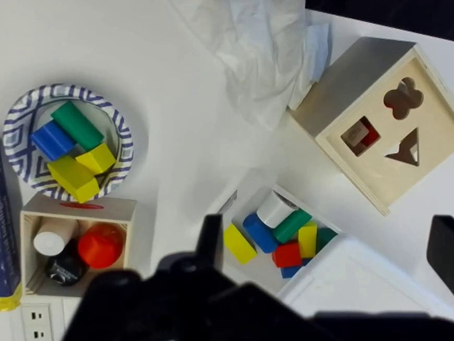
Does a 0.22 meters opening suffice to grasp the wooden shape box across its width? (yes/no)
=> yes
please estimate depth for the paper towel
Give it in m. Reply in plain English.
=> The paper towel has a depth from the camera of 0.492 meters.
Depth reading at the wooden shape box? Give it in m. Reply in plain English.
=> In camera coordinates, the wooden shape box has a depth of 0.436 meters.
